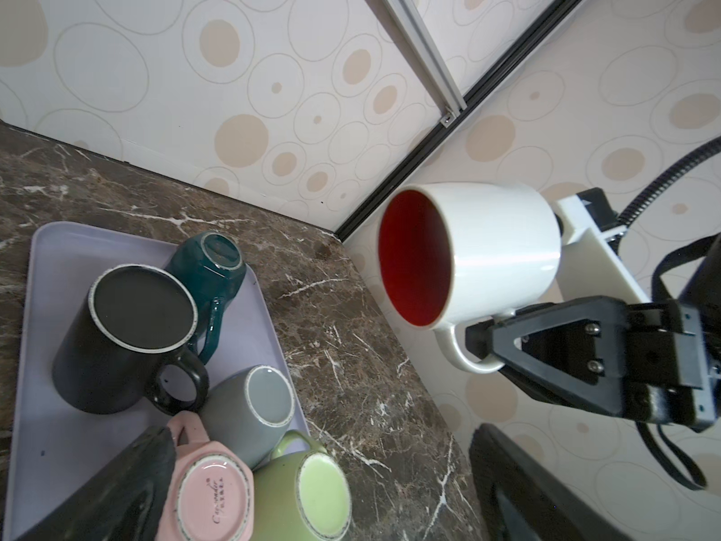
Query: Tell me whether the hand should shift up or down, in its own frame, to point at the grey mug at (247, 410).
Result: down
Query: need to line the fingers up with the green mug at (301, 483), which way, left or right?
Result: left
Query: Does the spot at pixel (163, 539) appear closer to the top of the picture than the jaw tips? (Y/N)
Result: N
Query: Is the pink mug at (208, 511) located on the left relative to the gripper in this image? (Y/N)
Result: Y
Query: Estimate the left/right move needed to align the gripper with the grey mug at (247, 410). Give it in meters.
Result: left by 0.055 m
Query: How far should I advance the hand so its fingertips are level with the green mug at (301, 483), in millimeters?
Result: ~78 mm
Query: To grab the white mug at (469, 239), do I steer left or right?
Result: right
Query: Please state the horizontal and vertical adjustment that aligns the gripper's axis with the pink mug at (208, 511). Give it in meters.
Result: left by 0.063 m / down by 0.106 m
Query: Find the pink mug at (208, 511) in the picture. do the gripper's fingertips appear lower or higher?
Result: higher
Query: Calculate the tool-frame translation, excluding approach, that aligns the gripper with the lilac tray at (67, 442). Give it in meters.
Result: left by 0.194 m / down by 0.127 m
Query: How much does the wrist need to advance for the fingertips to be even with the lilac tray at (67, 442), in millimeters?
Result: ~95 mm
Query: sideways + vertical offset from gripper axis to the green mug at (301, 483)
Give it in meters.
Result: left by 0.012 m / down by 0.151 m
